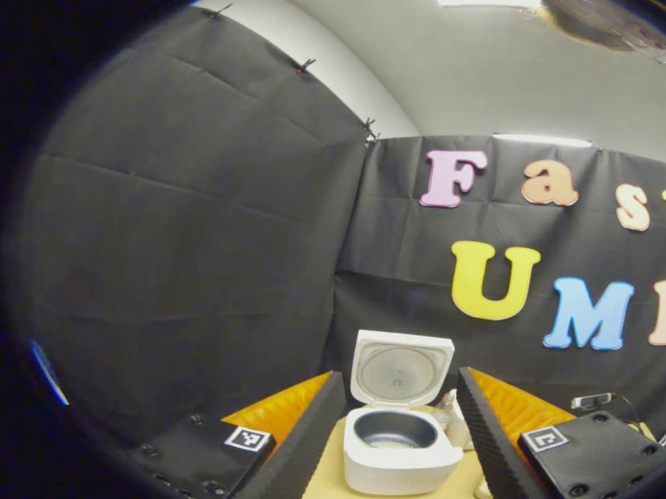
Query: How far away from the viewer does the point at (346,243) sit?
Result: Approx. 128 cm
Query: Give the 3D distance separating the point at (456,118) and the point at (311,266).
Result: Approx. 281 cm
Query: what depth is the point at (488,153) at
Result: Approx. 101 cm
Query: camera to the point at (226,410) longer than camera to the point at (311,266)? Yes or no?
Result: No
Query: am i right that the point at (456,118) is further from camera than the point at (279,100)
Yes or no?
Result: Yes
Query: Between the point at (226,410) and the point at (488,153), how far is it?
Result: Approx. 169 cm
